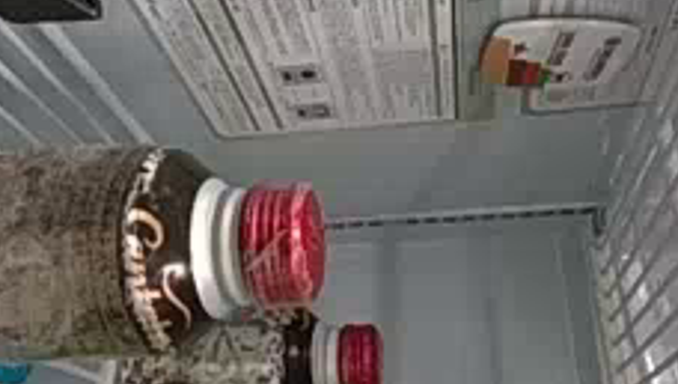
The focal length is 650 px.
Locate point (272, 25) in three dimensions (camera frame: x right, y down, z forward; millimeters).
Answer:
(-31, -78, 304)

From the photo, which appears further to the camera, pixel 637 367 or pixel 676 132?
pixel 637 367

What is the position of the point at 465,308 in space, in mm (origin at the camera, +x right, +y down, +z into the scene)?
(93, 86, 478)

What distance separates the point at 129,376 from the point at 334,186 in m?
0.189

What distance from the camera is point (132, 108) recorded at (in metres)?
0.364

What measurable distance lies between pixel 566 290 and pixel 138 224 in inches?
14.65

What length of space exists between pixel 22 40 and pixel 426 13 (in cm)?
17.9

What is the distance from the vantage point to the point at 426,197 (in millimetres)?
457

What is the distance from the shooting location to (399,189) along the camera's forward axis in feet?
1.465

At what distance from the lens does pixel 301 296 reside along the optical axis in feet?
0.618

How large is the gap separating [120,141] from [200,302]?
201mm

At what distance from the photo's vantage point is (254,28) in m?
0.305

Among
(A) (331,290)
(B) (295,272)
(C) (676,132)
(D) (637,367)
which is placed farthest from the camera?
(A) (331,290)

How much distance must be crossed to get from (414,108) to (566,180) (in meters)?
0.132

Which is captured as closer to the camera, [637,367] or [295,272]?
[295,272]

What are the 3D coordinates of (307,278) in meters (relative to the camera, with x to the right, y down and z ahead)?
(-0.009, 0.025, 0.187)

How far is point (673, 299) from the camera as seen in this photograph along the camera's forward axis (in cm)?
33.9

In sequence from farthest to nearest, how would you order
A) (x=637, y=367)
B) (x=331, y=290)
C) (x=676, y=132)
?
1. (x=331, y=290)
2. (x=637, y=367)
3. (x=676, y=132)

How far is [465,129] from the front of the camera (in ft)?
1.240

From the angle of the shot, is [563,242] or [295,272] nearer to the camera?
[295,272]

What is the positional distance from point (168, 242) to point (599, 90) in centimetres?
24.8

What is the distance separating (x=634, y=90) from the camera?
1.094ft

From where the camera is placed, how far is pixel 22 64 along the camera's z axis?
29.0 centimetres
